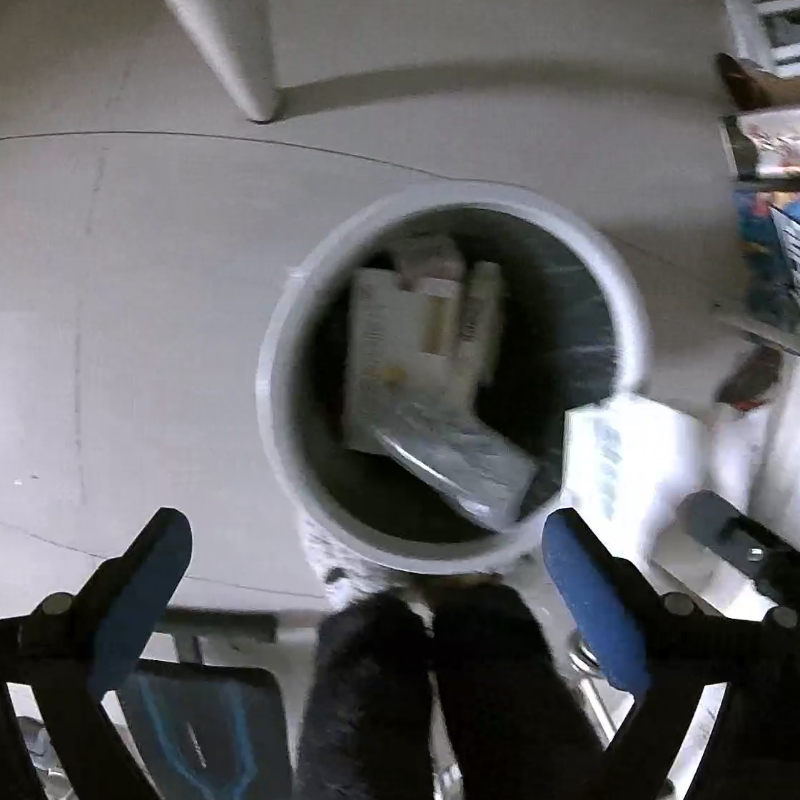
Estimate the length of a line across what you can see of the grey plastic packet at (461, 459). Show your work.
Physical size ~ 12.0 cm
Edges: (385, 404), (520, 502)
Size in the image = sqrt((520 - 385)**2 + (502 - 404)**2) = 167 px
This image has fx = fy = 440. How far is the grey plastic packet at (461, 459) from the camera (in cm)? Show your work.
Depth = focal length * physical size / size in the image = 440 * 12.0 / 167 = 31.6 cm
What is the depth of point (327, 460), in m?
0.29
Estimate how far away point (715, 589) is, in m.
0.71
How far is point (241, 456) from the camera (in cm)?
51.2
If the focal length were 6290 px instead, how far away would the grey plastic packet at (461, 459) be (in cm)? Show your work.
Depth = focal length * physical size / size in the image = 6290 * 12.0 / 167 = 452.0 cm
